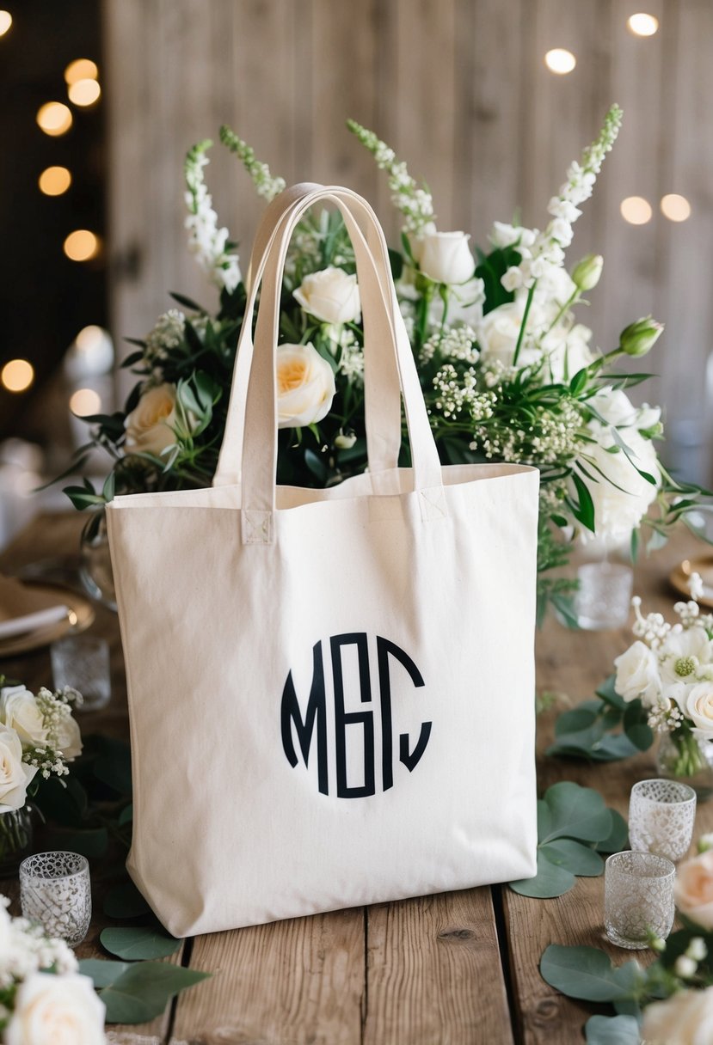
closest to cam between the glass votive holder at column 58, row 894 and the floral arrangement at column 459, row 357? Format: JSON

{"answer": "glass votive holder"}

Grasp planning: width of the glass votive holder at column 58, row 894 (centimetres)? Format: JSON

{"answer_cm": 6}

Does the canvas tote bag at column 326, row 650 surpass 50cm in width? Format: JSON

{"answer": false}

